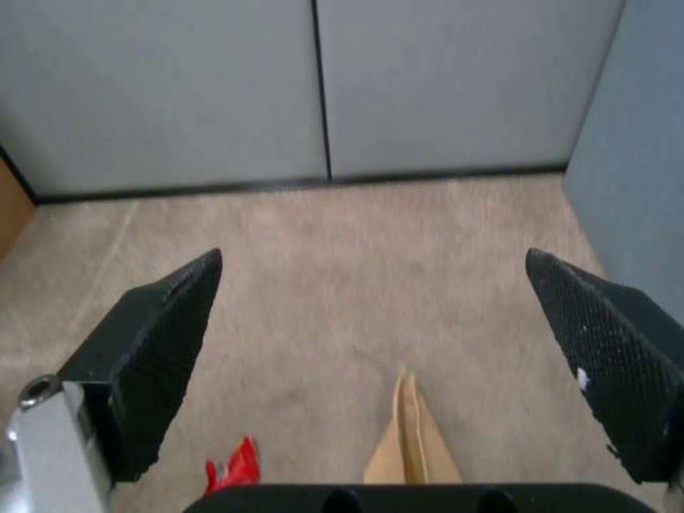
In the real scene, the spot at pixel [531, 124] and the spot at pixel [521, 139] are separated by 0.022 m, point to point.
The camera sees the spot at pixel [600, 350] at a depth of 0.084 m.
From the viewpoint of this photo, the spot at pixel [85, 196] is 0.616 m away.
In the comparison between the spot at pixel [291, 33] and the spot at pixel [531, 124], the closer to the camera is the spot at pixel [291, 33].
